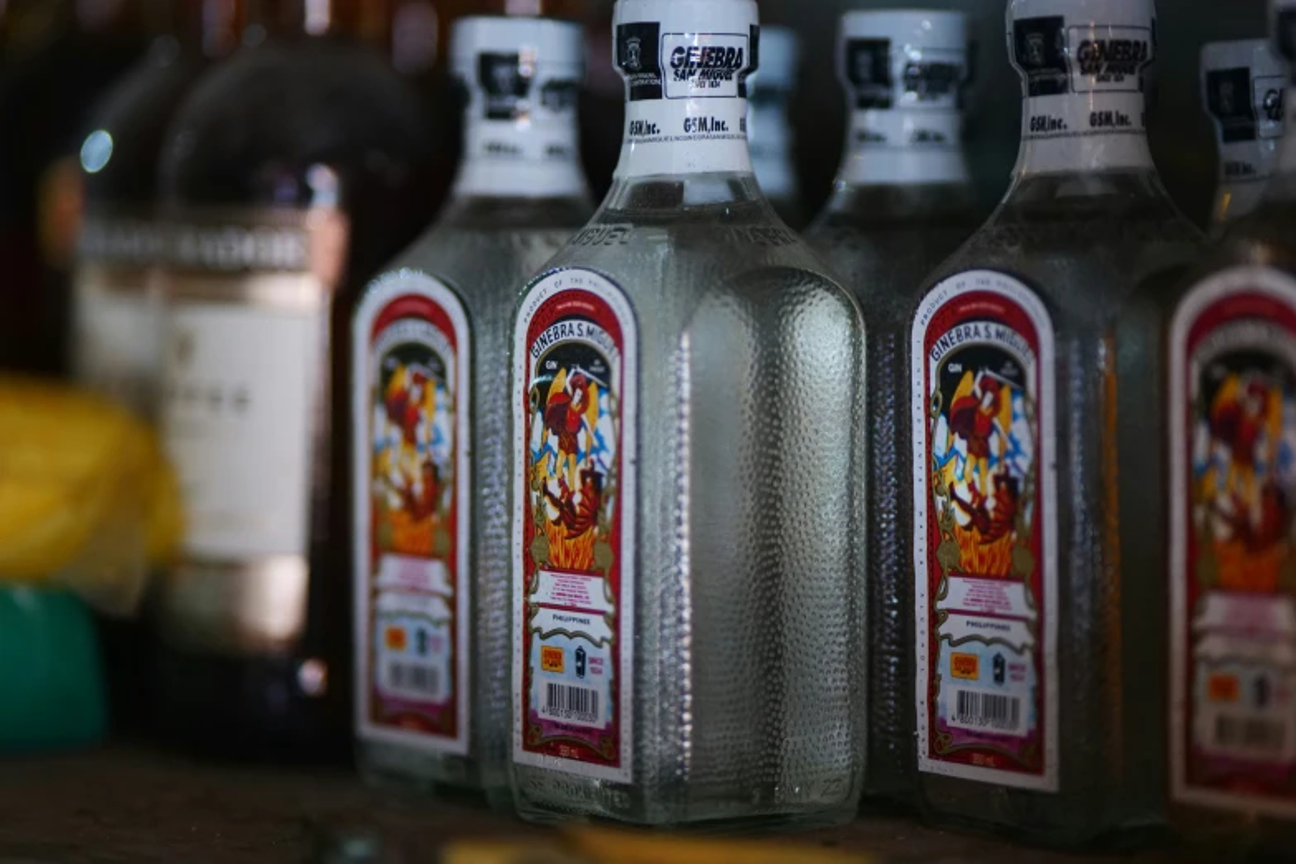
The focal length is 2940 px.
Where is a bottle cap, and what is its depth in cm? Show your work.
Position in the image: (515, 50)
Edges: (451, 52), (583, 47)
Span in the image = √((583 - 451)² + (52 - 47)²) = 132 px
Real span ≈ 3.2 cm
Depth = focal length × real span / span in the image = 2940 × 3.2 / 132 = 71.3 cm
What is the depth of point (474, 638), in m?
0.722
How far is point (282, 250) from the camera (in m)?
0.767
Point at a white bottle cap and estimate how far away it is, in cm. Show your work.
Position in the image: (1243, 118)
Edges: (1243, 40), (1243, 214)
Span in the image = 214 - 40 = 174 px
Real span ≈ 4.0 cm
Depth = focal length × real span / span in the image = 2940 × 4.0 / 174 = 67.6 cm
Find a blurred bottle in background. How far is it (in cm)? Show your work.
Position in the image: (888, 275)
Edges: (888, 798), (901, 10)
Span in the image = √((901 - 888)² + (798 - 10)²) = 788 px
Real span ≈ 18.9 cm
Depth = focal length × real span / span in the image = 2940 × 18.9 / 788 = 70.5 cm
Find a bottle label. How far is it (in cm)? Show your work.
Position in the image: (985, 533)
Edges: (980, 270), (990, 782)
Span in the image = √((990 - 980)² + (782 - 270)²) = 512 px
Real span ≈ 11.4 cm
Depth = focal length × real span / span in the image = 2940 × 11.4 / 512 = 65.5 cm
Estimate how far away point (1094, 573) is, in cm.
64.1
